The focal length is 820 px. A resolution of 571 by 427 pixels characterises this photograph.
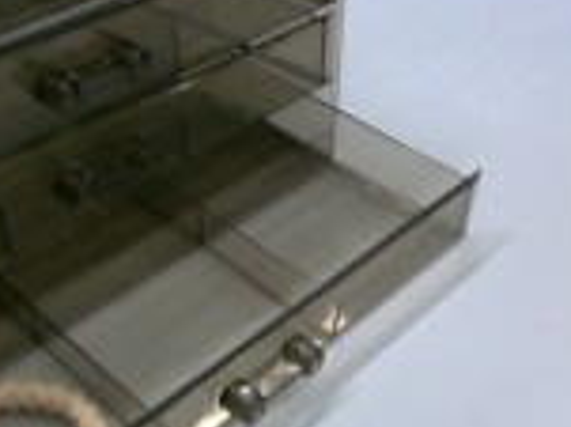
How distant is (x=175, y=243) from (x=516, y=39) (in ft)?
0.815

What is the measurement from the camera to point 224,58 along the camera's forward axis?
28.3cm

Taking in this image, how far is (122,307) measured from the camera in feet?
0.926

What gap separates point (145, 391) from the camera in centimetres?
25.5

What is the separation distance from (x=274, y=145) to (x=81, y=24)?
139 mm

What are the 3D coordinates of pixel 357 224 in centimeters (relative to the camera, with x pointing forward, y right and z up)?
(32.2, 2.8, -0.5)

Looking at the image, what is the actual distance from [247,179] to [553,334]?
136mm

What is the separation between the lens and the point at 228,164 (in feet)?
1.138

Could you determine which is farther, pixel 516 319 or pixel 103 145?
pixel 516 319

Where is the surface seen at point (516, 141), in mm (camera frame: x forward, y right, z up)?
(375, 104, 32)

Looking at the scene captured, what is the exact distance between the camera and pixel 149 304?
284mm

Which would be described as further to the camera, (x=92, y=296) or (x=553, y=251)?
(x=553, y=251)

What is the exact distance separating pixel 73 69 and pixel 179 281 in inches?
3.51

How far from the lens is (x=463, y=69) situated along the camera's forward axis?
0.429 meters

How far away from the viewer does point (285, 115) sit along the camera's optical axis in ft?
1.066

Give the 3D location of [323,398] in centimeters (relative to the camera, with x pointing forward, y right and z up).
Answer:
(25.6, 1.2, -5.9)

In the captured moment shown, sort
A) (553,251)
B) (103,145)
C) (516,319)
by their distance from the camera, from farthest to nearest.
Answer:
(553,251) > (516,319) > (103,145)

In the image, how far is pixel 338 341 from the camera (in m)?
0.276

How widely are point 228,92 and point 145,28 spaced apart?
48 millimetres

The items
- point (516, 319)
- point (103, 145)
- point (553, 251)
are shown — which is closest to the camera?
point (103, 145)

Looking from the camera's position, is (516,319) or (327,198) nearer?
(516,319)

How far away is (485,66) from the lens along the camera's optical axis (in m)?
0.434

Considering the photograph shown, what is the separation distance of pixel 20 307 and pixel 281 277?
0.297ft
